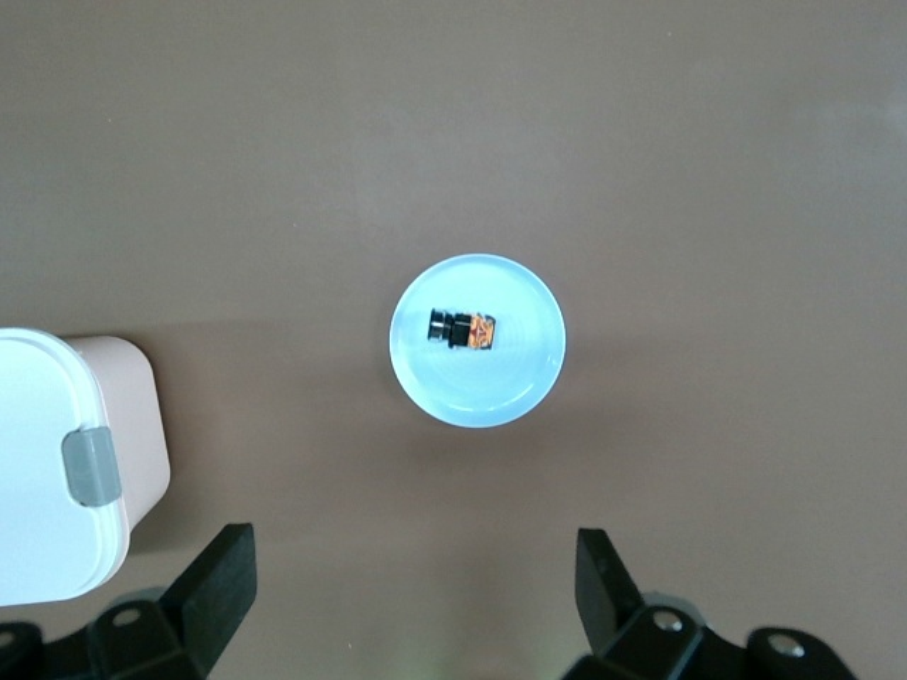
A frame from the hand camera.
The blue plate at (489, 390) closer than 0.3 m to the fingertips? Answer yes or no.
no
